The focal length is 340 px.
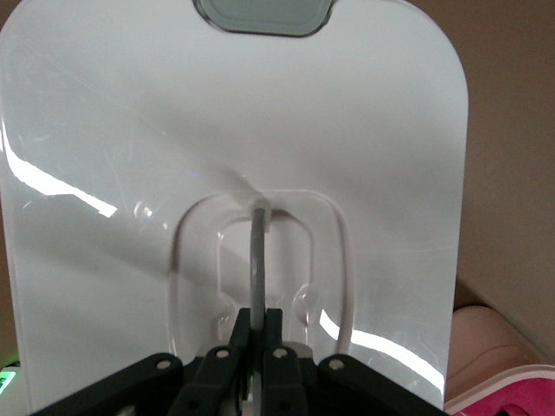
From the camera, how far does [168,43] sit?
17.8 centimetres

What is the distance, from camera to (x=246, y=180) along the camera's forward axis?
0.20 meters

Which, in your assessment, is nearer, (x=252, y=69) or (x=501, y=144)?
(x=252, y=69)

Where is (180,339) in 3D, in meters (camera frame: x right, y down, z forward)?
(-0.059, 0.081, 0.205)

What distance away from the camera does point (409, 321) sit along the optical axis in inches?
8.61

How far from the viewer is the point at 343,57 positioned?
190 millimetres

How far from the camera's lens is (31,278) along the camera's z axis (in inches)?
7.32

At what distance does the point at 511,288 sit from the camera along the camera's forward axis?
0.45m

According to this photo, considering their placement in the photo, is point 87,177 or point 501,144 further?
point 501,144

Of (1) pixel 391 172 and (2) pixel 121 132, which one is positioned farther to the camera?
(1) pixel 391 172

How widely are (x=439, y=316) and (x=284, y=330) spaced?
0.10 m

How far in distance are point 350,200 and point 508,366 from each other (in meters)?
0.34

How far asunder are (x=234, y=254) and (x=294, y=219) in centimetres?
4.2

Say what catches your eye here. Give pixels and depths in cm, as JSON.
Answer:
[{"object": "thin grey handle", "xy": [258, 261], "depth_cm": 15.6}]

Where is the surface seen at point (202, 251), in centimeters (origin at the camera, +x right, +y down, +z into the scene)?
(-4.5, 2.6, 20.3)

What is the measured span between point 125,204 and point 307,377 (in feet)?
0.45

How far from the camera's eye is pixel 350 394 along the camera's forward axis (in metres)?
0.10

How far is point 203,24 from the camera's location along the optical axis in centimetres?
17.7
